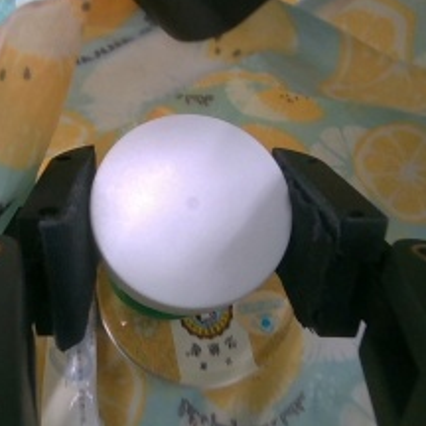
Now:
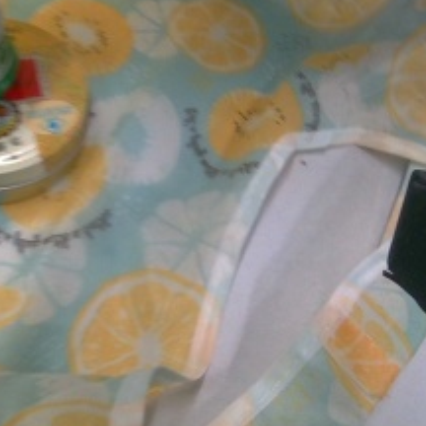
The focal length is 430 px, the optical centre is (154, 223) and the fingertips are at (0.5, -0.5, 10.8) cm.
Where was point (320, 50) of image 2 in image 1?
out of view
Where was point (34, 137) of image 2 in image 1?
[248, 337]
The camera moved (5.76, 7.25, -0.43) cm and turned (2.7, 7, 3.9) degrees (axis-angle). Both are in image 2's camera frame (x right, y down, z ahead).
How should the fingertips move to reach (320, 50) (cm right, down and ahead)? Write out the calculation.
Match in image 1: out of view, so can't triangulate
Estimated depth ~ 19.7 cm
Right of the camera = (x - centre x) * depth / focal length = (320 - 154) * 19.7 / 430 = 7.6 cm
Down from the camera = (y - centre y) * depth / focal length = (50 - 223) * 19.7 / 430 = -7.9 cm
From the fingertips = (right, down, depth) - fingertips = (7.6, -7.9, 19.7) - (0.5, -0.5, 10.8) = (7.1, -7.4, 8.9) cm
Between the fingers? no
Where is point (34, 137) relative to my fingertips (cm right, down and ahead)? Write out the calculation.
Match in image 1: (248, 337)
Lens distortion: small
With the camera's turn undone = (248, 337) rotated by (-2.7, -7, -3.9) degrees = (203, 352)
Disparity in y = 352 - 137 = 215 px
Pixels from centre = 352 - 223 = 129 px
Depth = (focal length * move down - pixels from centre * move ahead) / disparity = (430 * 7.25 - 129 * (-0.43)) / 215 = (3117.5 - (-55.47)) / 215 = 3172.97 / 215 = 14.8 cm
Right of the camera = (x - centre x) * depth / focal length = (34 - 154) * 14.8 / 430 = -4.1 cm
Down from the camera = (y - centre y) * depth / focal length = (137 - 223) * 14.8 / 430 = -3.0 cm
From the fingertips = (right, down, depth) - fingertips = (-4.1, -3.0, 14.8) - (0.5, -0.5, 10.8) = (-4.6, -2.5, 4.0) cm
Between the fingers? no
